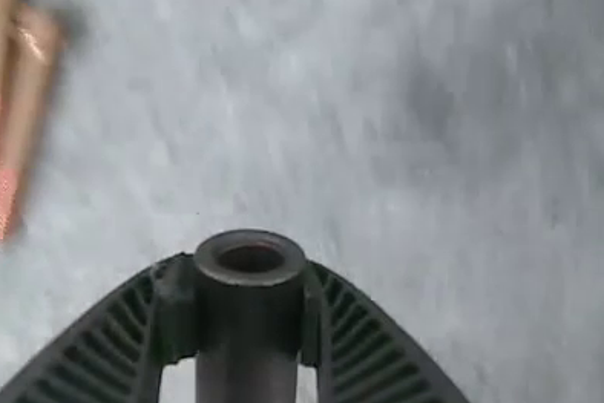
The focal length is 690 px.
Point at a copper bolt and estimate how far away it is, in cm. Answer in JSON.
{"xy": [39, 39], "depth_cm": 21.6}
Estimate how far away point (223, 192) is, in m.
0.226
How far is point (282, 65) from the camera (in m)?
0.224
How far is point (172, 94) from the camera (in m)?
0.228
